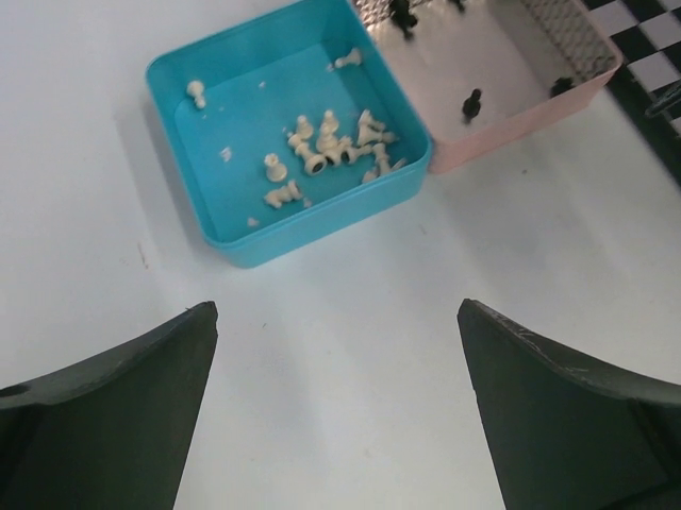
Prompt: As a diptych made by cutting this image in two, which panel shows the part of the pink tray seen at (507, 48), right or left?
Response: right

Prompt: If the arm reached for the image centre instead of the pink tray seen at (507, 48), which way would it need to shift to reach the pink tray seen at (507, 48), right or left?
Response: right

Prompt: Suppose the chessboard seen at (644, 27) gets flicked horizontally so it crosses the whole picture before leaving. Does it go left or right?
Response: left

